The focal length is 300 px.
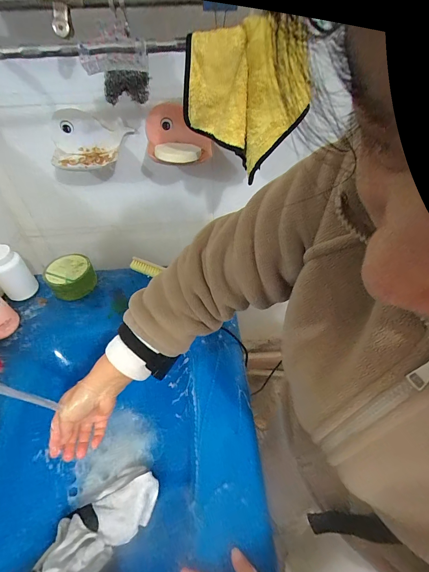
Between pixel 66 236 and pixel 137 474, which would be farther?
pixel 66 236

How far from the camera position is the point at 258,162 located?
46.3 centimetres

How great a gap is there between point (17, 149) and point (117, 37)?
0.331 m

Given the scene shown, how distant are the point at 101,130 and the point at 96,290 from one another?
0.327 meters

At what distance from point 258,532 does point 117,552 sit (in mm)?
219

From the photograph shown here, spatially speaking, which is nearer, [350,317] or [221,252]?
[350,317]

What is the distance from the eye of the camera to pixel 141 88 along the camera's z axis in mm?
473

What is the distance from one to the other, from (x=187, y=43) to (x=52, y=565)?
710 millimetres

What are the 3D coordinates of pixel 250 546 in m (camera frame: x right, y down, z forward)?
(0.047, 0.347, 0.398)

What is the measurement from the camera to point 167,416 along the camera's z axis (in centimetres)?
58.8

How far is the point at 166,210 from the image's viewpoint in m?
0.720

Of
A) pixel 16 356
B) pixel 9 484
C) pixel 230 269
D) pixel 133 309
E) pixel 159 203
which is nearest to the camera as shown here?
pixel 230 269

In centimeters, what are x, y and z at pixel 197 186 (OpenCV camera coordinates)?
(-3.8, -22.9, 68.6)

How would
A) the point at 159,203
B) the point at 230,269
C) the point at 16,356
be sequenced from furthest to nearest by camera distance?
the point at 159,203
the point at 16,356
the point at 230,269

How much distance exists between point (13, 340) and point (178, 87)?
0.579 metres

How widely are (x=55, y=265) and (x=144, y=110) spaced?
0.369 m

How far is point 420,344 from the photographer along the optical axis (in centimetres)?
19.4

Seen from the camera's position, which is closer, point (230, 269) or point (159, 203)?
point (230, 269)

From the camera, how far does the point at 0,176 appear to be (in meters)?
0.605

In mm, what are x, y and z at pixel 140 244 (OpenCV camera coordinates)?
(-201, -112, 812)

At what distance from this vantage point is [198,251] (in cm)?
37.7

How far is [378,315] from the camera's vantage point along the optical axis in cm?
21.2

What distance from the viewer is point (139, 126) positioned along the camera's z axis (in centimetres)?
57.1
